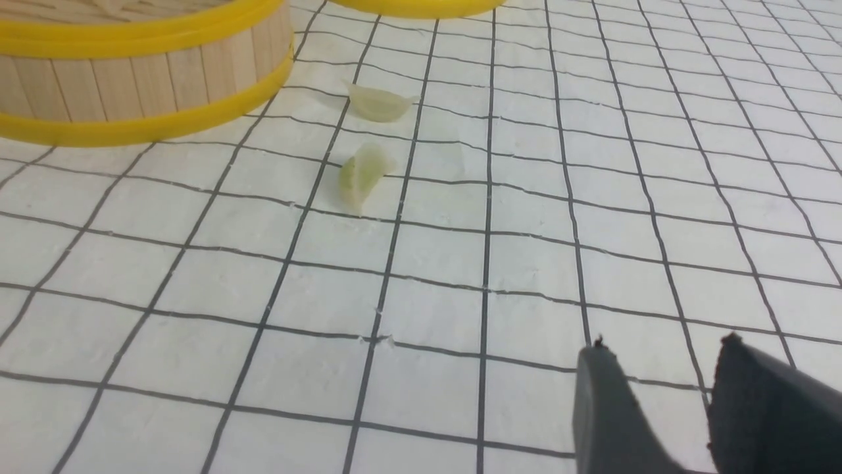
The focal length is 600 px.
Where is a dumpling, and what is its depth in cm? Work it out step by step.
Pixel: (370, 165)
Edges: (345, 163), (375, 185)
Size in the image = sqrt((375 - 345)^2 + (185 - 163)^2) = 37 px
Real size: about 2.1 cm
Distance = focal length * real size / size in the image = 600 * 2.1 / 37 = 34.1 cm
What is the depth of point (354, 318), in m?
0.260
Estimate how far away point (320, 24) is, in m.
0.468
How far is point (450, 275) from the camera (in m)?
0.283
